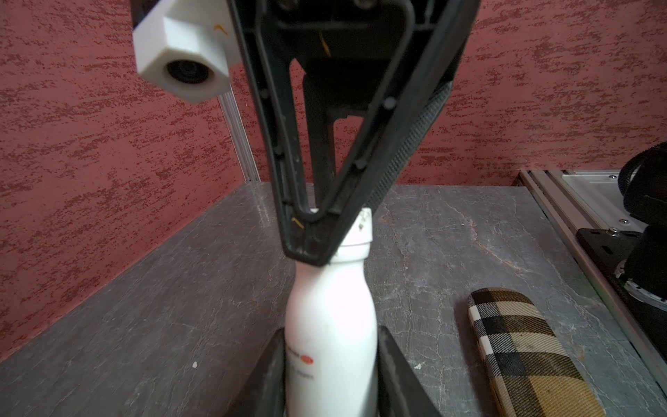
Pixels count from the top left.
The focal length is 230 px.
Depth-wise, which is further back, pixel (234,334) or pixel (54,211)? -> pixel (54,211)
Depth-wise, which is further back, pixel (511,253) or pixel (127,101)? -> pixel (127,101)
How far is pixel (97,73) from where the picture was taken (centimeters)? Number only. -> 41.1
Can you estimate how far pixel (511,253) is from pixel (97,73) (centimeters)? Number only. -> 72.8
